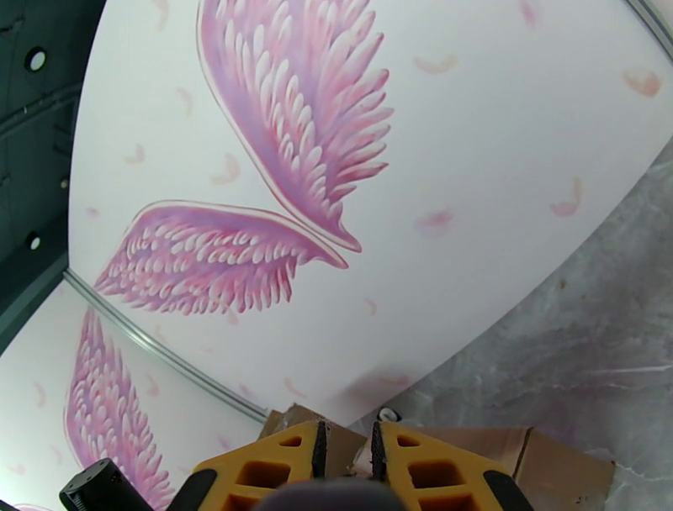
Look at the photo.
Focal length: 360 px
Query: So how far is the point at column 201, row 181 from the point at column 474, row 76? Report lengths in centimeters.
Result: 46.6 cm.
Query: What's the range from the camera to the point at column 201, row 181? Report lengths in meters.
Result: 0.571 m.
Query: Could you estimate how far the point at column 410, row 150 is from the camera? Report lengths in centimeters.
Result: 46.1 cm.
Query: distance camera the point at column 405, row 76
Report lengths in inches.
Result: 16.1 in.
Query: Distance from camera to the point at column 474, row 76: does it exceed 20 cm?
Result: Yes.
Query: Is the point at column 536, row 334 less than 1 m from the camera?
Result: Yes.
